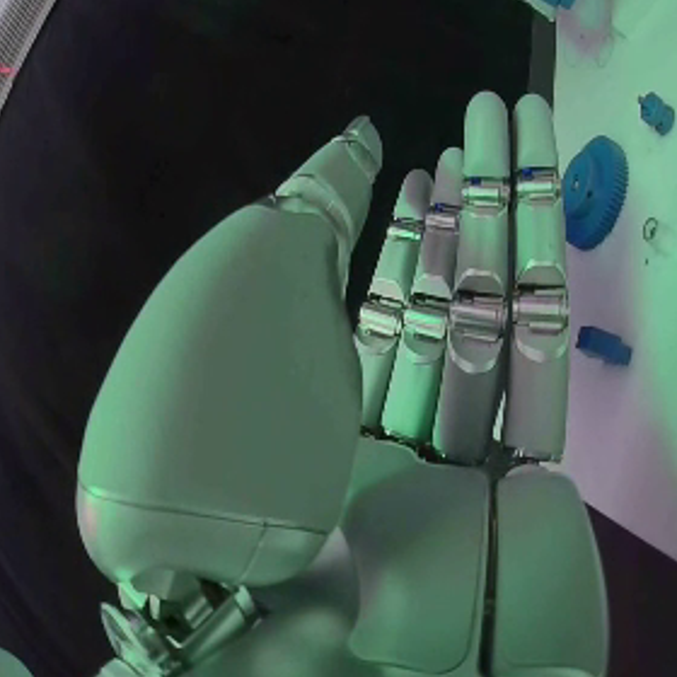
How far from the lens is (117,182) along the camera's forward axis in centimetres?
56.2

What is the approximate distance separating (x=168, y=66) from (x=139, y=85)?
81 mm

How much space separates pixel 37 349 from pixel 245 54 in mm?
716

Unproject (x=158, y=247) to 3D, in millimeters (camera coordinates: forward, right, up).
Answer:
(554, -340, 126)

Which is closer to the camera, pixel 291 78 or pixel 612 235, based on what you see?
pixel 612 235

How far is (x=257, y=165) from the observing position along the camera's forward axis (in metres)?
0.545

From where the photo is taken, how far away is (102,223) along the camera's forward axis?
1.845 ft

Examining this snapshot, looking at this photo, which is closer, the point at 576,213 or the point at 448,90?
the point at 576,213

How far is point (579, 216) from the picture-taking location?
7.10 inches

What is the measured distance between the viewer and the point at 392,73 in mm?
539

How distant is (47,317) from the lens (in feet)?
1.854

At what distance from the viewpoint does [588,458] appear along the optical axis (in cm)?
14.9

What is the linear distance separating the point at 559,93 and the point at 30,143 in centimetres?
114.8

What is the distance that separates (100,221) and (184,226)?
221 millimetres

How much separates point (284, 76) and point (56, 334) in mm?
666

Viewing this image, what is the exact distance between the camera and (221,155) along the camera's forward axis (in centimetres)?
55.0

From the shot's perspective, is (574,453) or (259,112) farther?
(259,112)

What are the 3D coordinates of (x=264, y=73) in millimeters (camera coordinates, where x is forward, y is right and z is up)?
(548, -145, 415)

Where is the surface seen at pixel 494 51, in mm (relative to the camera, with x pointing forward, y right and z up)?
(544, 349, 468)

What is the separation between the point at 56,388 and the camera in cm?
56.0

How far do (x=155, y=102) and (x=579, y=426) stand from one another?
80.1cm
